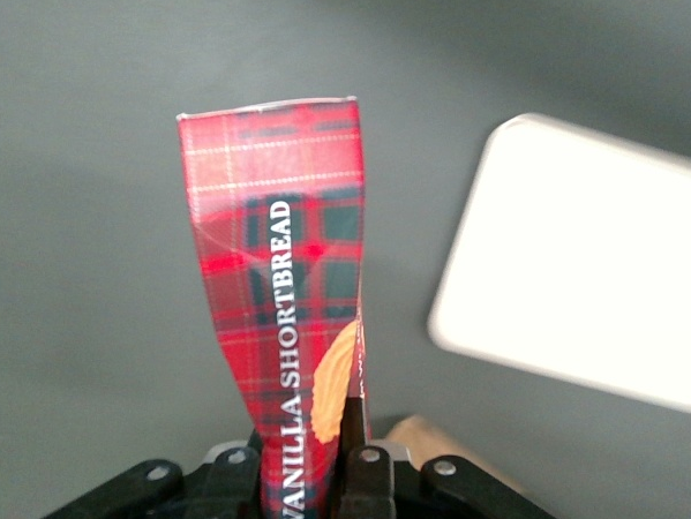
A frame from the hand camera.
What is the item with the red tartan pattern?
A packet of vanilla shortbread

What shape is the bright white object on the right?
It looks like a flat rectangle with rounded corners, partly cut off by the edge of the photo.

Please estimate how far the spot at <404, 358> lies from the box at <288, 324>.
around 44.9 centimetres

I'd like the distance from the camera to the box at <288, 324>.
around 9.8 centimetres

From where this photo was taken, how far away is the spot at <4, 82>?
around 45.9 centimetres

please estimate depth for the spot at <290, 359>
around 10.0 centimetres

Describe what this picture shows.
A black gripper holds a red tartan packet of vanilla shortbread above a plain grey surface, with a bright white, round-cornered object to the right.

